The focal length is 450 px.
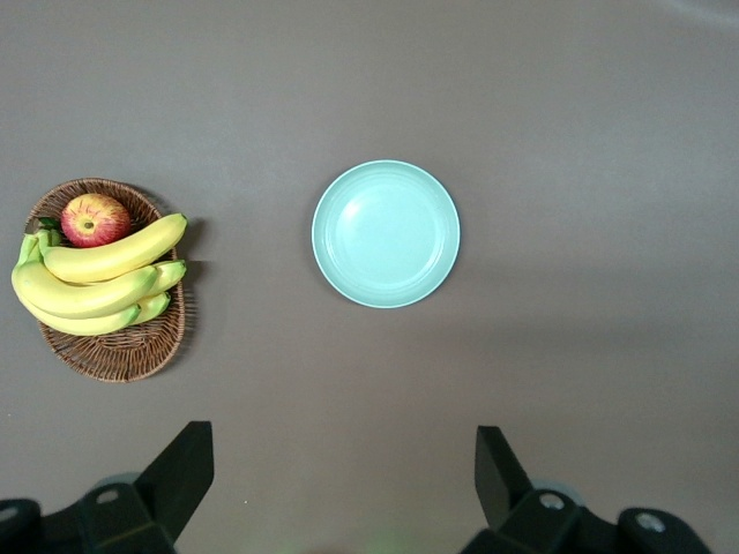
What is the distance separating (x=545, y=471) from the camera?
684 millimetres

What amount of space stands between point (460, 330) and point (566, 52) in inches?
15.83

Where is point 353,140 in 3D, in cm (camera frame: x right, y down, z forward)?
(-2.6, -19.2, 60.5)

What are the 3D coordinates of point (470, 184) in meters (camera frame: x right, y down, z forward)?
(0.134, -0.135, 0.616)

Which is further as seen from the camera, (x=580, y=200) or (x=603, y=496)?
(x=603, y=496)

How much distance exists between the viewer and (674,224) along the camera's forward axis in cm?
62.7

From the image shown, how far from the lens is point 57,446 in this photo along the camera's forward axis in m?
0.668

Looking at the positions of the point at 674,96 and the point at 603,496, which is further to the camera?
the point at 603,496

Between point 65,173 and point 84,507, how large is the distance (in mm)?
649

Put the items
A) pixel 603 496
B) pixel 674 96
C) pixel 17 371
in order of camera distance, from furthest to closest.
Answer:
pixel 603 496 → pixel 17 371 → pixel 674 96

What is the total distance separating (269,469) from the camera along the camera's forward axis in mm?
679

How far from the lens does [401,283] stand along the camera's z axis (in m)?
0.628

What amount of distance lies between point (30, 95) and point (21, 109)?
23 mm

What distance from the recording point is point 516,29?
584mm

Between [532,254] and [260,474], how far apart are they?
20.54 inches

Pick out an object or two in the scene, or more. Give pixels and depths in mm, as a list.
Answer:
- table (386, 392): 662 mm

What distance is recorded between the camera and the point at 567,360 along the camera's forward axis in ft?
2.154

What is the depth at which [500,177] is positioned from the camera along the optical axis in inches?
24.20
